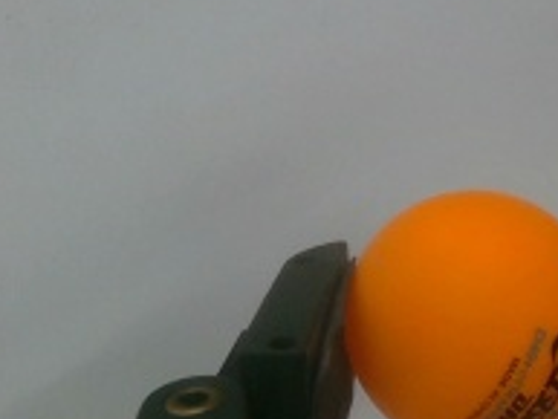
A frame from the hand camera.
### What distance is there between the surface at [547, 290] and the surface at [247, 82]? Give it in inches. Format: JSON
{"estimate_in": 7.6}

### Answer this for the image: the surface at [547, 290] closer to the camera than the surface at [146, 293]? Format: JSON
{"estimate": true}

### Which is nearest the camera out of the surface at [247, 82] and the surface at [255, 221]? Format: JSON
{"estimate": "surface at [255, 221]"}

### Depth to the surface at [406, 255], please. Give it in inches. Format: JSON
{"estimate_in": 2.8}

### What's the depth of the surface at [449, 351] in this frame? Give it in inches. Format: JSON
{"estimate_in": 2.6}

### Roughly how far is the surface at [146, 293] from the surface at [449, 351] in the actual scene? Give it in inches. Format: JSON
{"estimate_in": 5.3}

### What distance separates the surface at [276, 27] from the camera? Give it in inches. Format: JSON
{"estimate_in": 10.6}

